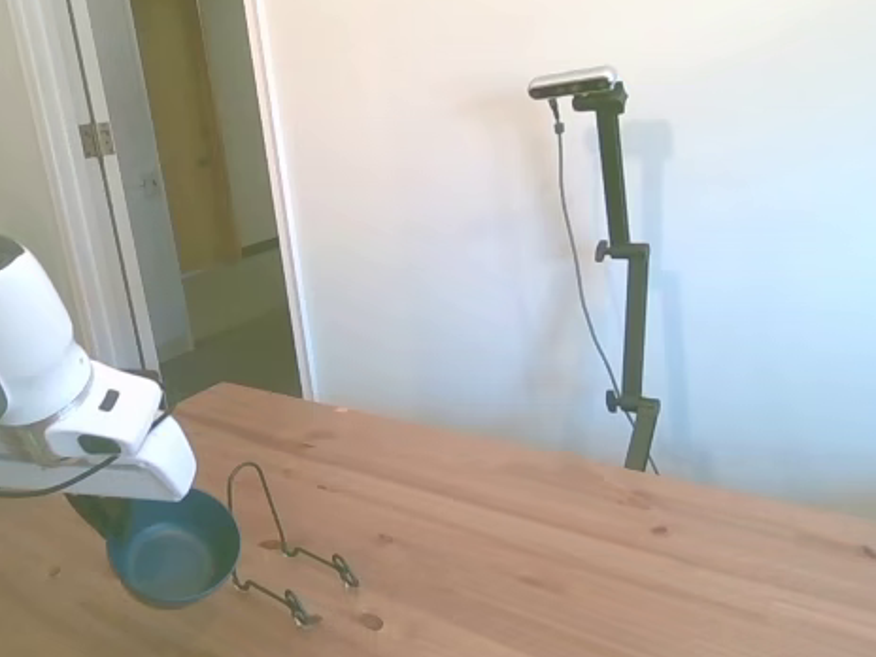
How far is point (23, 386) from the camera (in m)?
0.532
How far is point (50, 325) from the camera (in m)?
0.528
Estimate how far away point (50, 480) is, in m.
0.642
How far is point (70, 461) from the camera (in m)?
0.622
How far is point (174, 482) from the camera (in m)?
0.608
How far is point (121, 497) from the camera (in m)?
0.686
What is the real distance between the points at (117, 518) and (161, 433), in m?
0.140
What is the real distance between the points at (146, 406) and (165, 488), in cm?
7.9
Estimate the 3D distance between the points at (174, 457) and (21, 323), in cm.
17.2
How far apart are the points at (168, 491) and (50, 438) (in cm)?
11.1
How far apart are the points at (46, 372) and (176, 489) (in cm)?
15.1
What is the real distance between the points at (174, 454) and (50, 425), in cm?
10.2
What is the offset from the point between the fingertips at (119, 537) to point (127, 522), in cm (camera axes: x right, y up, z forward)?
0.9, 1.7, -0.7
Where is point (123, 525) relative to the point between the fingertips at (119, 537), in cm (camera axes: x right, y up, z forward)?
0.8, 1.6, -1.7
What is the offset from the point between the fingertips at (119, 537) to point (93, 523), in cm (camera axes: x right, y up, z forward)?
-1.6, 2.1, -2.9
